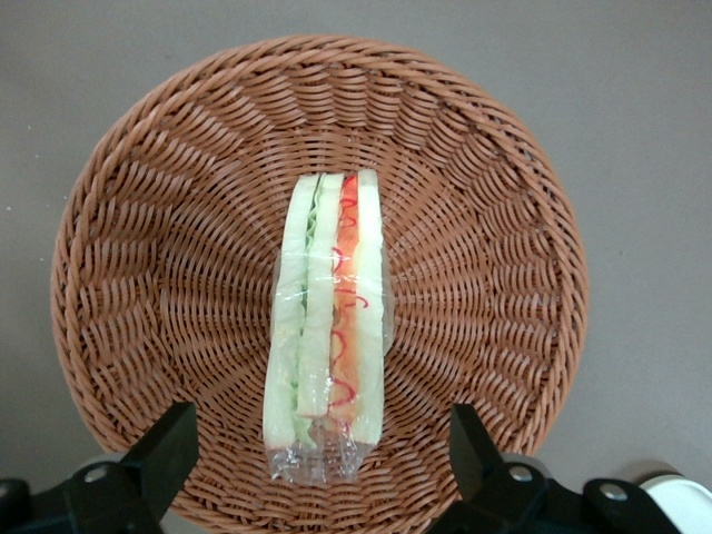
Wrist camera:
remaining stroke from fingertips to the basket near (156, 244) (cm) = 12
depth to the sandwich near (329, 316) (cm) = 19
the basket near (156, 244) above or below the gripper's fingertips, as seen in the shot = above
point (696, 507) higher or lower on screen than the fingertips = lower
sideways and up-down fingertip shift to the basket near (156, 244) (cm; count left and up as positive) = +11, +5
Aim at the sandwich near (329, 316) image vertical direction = up
